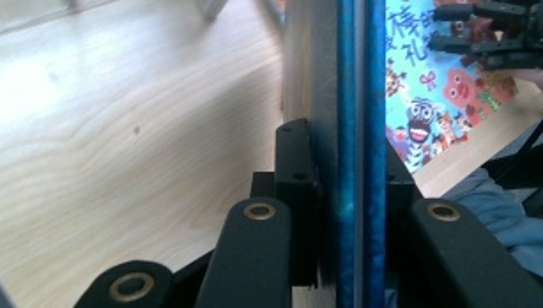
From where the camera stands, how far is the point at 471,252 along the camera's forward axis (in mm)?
62

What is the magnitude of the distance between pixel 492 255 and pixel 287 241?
0.034m

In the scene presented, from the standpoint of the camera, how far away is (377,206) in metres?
0.068

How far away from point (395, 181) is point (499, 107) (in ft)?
1.563

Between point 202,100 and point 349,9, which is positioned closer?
point 349,9

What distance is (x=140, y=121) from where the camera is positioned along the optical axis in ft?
1.123

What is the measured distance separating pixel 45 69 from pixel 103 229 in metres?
0.139

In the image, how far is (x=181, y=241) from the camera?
35.3 cm

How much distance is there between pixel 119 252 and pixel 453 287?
32.6cm

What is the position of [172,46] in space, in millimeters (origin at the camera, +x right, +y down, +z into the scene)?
(-90, -98, 352)

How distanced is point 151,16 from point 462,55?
0.355m

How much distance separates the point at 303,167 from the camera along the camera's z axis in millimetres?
90

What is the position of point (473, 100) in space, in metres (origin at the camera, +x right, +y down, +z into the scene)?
(0.246, -0.066, 0.455)

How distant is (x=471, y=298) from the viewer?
2.06 inches

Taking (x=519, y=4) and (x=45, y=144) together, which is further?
(x=519, y=4)

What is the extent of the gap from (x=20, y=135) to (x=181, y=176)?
0.129 metres

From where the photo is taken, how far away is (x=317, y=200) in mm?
84

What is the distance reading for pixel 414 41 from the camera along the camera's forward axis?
1.397 ft

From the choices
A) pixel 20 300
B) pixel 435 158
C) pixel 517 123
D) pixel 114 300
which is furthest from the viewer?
pixel 517 123

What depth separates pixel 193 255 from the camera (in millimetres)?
357

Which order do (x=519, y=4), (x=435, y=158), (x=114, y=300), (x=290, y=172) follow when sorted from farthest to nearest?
1. (x=435, y=158)
2. (x=519, y=4)
3. (x=290, y=172)
4. (x=114, y=300)

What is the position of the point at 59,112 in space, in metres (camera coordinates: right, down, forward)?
(-0.173, -0.034, 0.320)

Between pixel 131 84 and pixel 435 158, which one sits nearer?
pixel 131 84
